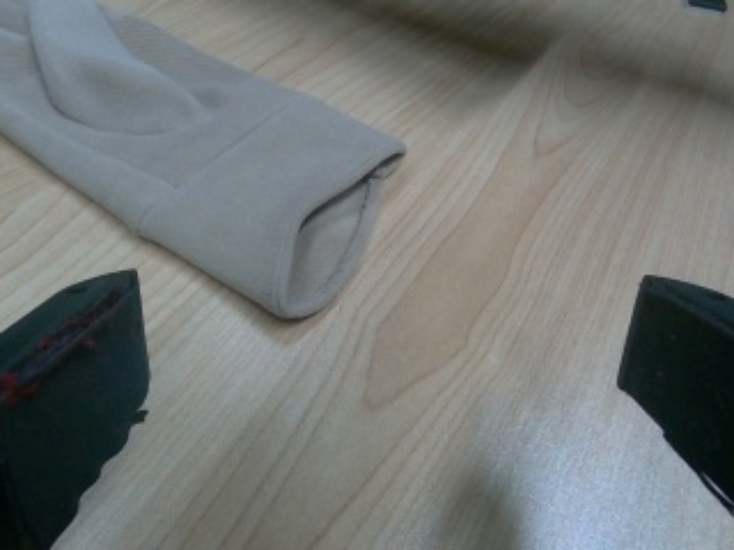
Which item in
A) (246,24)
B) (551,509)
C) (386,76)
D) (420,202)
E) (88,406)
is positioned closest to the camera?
(88,406)

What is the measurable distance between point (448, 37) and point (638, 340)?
219 millimetres

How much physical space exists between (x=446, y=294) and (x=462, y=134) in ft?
0.280

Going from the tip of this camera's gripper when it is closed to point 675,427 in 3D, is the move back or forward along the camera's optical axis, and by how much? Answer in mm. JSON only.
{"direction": "back", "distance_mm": 32}

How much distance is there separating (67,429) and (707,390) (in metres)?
0.090

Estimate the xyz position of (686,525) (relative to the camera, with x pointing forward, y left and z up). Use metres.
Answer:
(0.115, -0.071, -0.056)

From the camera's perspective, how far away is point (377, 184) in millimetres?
179

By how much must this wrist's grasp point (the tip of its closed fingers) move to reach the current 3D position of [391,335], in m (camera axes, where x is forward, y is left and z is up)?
(0.025, -0.004, -0.009)

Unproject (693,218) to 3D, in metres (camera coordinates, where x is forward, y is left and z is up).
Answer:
(0.185, -0.117, 0.020)

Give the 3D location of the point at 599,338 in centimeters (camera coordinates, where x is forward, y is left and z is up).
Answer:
(14.7, -6.6, -1.8)

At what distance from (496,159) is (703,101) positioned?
121 mm

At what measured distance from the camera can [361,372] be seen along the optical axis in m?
0.131

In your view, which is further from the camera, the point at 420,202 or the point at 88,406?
the point at 420,202

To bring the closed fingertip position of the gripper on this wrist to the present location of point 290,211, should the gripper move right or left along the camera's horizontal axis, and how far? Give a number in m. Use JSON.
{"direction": "left", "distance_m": 0.028}

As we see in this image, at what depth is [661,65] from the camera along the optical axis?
0.261 meters

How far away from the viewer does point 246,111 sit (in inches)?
7.63

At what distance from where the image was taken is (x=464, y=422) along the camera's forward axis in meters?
0.125

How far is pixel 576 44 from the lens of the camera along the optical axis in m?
0.268

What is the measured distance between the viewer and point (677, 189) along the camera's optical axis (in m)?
0.196

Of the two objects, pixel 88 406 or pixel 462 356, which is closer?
pixel 88 406

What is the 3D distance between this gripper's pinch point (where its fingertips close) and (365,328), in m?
0.027

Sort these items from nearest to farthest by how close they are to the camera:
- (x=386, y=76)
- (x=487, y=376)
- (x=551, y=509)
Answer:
(x=551, y=509)
(x=487, y=376)
(x=386, y=76)

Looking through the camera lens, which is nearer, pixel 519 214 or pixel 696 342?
pixel 696 342

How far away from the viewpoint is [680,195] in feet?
0.634

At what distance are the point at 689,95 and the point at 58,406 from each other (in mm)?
284

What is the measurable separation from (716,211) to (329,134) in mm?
146

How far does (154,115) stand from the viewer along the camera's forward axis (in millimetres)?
189
